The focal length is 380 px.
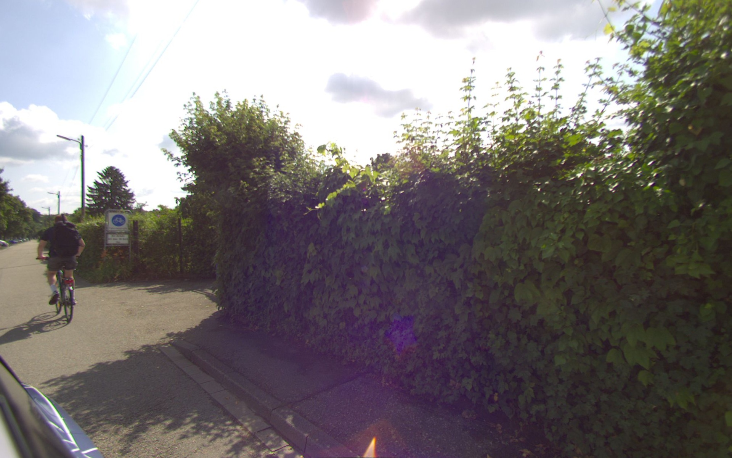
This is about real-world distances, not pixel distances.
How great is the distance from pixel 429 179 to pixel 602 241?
122cm

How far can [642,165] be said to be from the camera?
1.89m

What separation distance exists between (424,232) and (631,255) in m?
1.48

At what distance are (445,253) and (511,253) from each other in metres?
0.60

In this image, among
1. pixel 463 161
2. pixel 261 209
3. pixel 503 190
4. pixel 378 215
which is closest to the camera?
pixel 503 190

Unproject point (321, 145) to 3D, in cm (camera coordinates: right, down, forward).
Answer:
(-46, -93, 442)

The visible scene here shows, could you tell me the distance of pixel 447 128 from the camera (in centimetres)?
327

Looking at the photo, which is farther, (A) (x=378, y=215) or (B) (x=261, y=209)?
(B) (x=261, y=209)

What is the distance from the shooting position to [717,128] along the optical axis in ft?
5.56

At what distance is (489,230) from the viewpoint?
8.78 ft

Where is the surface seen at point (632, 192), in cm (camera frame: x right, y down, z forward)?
(135, -17, 188)

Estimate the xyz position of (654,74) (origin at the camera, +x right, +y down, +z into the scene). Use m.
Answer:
(1.69, -0.85, 2.18)

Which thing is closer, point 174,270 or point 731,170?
point 731,170

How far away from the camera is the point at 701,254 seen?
1.77m

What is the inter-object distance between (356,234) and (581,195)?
6.73 feet

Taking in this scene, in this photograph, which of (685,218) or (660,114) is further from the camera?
(660,114)

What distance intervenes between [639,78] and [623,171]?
1.77 feet

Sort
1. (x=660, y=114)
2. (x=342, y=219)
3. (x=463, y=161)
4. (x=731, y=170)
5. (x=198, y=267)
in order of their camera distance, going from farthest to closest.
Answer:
(x=198, y=267), (x=342, y=219), (x=463, y=161), (x=660, y=114), (x=731, y=170)

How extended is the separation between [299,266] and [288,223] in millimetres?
584

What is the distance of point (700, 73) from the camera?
173cm

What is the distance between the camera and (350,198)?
13.1 ft

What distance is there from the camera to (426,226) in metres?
3.09

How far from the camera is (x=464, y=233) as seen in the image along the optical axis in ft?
9.19
